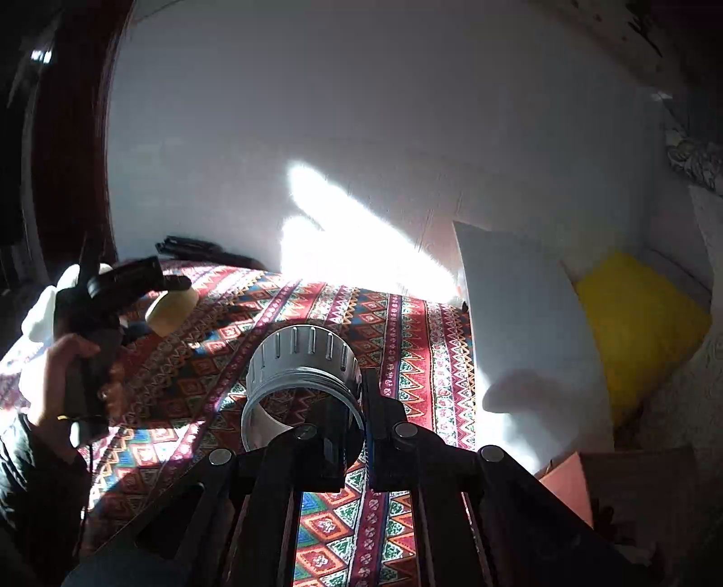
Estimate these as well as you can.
**Question:** Range to the spot at (477, 183)? No need to be exact.
**Answer:** Roughly 12 inches.

**Question:** The spot at (314, 219) or the spot at (324, 449), farther from camera?
**Answer:** The spot at (314, 219).

**Question:** Compute the norm of the vector from the spot at (324, 449) to the spot at (457, 146). No need to be exact.
**Answer:** Roughly 14 inches.

**Question:** How far is the spot at (314, 219) located from the spot at (400, 100)? No need to be exact.
**Answer:** Roughly 8 inches.

